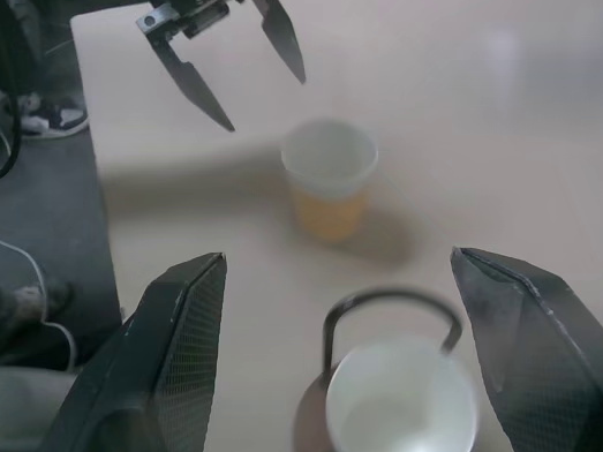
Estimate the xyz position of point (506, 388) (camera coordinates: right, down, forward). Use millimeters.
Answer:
(35, 28, 78)

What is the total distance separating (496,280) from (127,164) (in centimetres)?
42.6

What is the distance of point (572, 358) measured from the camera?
0.062 m

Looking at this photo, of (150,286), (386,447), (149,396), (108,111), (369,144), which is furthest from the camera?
(108,111)

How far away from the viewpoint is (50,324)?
1.080 metres

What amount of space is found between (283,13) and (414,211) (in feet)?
0.644

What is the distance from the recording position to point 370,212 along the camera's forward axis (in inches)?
15.89

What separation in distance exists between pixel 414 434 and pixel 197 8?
0.915 ft

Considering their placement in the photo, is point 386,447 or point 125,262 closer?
point 386,447

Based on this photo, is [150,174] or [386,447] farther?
[150,174]

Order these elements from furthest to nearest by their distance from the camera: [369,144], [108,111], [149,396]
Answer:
[108,111]
[369,144]
[149,396]

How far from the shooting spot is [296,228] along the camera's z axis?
39.6cm

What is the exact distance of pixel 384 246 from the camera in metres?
0.383

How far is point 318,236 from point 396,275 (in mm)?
71

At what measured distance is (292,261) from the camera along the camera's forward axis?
0.377 metres

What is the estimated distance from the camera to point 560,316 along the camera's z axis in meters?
0.067

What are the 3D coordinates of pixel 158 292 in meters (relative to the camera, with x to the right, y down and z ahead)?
(-0.024, 0.011, 0.076)

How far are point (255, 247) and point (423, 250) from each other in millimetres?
140

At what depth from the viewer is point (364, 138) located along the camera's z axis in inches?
13.82

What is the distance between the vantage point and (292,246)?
38.5cm

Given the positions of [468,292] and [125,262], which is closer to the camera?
[468,292]

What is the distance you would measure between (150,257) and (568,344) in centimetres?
36.0

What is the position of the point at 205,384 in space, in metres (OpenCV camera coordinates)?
(-0.017, 0.028, 0.082)
